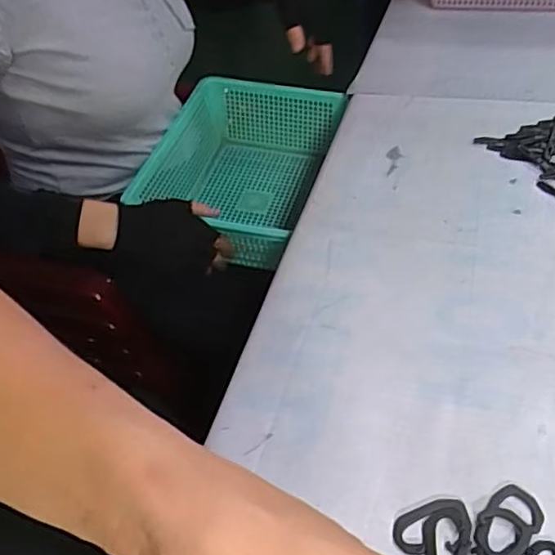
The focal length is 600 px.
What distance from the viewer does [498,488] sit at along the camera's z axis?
412 millimetres

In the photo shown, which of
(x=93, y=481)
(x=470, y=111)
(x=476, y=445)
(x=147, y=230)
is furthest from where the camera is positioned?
(x=470, y=111)

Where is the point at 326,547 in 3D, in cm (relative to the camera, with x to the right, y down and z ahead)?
(1.5, 7.9, 17.5)

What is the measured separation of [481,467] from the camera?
423 millimetres

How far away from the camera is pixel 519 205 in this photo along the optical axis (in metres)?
0.621

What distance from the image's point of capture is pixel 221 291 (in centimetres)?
75.0

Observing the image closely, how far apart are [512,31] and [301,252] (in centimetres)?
57.4

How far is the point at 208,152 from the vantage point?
935mm

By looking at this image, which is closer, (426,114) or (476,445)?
(476,445)

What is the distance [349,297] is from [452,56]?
0.497 meters

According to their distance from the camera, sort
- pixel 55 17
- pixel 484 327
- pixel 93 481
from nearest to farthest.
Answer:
pixel 93 481
pixel 484 327
pixel 55 17

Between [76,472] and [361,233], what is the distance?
464mm

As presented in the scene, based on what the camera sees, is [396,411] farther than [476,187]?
No

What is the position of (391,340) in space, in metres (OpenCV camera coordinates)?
(0.100, 0.055, 0.518)

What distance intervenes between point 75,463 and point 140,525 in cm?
3.5

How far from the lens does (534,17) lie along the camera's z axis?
0.960 metres

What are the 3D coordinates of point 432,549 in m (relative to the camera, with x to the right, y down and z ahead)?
(0.104, 0.182, 0.392)

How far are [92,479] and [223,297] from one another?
0.562 metres

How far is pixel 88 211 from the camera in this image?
0.655 m

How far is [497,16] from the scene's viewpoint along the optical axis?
990mm

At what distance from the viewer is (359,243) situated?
2.016ft

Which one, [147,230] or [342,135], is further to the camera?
[342,135]

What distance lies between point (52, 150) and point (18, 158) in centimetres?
5.2
